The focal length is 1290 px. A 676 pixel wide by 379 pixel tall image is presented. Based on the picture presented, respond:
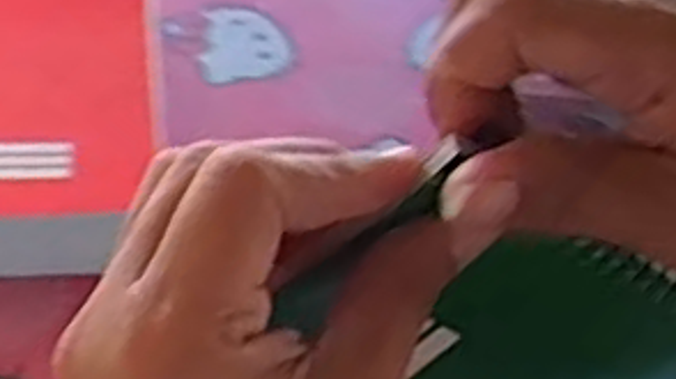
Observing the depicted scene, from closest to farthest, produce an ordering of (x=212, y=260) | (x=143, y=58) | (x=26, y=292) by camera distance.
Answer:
(x=212, y=260), (x=26, y=292), (x=143, y=58)

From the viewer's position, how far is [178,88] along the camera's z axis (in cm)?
74.8

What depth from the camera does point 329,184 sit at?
0.25m

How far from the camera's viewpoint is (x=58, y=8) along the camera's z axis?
0.75m

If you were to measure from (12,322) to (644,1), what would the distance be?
430 millimetres

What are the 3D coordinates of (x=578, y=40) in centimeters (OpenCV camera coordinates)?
(4.8, -3.0, 25.6)

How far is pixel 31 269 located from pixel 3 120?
10.7 centimetres

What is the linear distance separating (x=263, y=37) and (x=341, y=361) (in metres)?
0.57

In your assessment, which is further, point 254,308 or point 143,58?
point 143,58

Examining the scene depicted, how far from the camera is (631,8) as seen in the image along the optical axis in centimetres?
25.6

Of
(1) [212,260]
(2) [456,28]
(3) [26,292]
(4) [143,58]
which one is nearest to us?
(1) [212,260]

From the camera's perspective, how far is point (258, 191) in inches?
9.36

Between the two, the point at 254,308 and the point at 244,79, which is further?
the point at 244,79

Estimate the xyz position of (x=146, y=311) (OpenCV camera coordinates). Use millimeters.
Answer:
(-35, 22, 234)

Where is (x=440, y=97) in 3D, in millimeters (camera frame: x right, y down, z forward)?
(21, -19, 267)

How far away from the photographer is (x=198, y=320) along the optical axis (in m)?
0.23

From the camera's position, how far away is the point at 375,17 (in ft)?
2.81

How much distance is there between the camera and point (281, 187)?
241 millimetres

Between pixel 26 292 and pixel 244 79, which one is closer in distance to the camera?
pixel 26 292

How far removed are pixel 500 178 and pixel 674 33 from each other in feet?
0.15

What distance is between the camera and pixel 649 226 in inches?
10.52
